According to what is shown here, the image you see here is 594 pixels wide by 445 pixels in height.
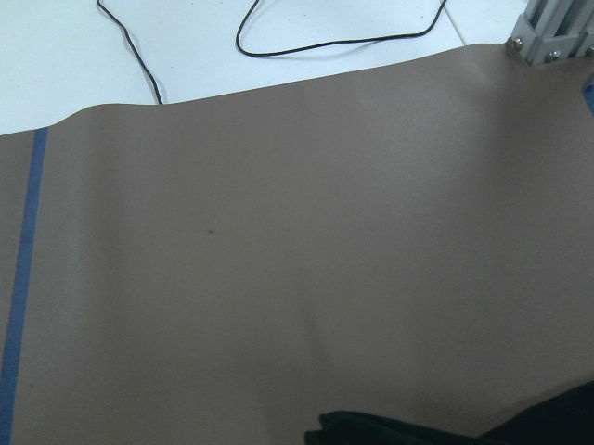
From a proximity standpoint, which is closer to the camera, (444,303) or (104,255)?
(444,303)

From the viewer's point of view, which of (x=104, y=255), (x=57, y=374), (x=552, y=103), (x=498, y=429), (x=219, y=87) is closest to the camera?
(x=498, y=429)

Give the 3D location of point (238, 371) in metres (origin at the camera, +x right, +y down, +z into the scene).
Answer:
(-0.032, 0.080, 0.235)

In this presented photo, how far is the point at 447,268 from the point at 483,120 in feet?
0.388

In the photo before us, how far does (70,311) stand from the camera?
25.7cm

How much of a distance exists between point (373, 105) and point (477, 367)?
0.624ft

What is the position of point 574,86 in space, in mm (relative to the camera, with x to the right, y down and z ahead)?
(202, -101, 312)

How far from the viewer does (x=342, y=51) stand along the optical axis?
504mm

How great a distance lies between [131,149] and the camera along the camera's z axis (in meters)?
0.311

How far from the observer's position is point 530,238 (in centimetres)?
25.9

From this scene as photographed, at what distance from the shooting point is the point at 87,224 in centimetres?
28.4

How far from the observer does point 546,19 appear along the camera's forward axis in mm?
290

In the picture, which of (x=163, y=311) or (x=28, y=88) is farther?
(x=28, y=88)

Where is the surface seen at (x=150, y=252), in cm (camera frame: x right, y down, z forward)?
(-9.2, 1.7, 27.2)

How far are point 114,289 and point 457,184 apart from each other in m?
0.225

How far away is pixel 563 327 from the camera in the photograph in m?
0.234

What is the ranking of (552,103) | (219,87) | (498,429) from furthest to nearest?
1. (219,87)
2. (552,103)
3. (498,429)

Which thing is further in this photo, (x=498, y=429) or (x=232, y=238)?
(x=232, y=238)

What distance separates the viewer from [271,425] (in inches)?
8.68

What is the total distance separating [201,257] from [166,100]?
11.04 inches

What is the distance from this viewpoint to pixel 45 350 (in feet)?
0.809

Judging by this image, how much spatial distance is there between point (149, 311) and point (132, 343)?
2.0cm

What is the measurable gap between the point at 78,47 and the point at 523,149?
51.5 cm
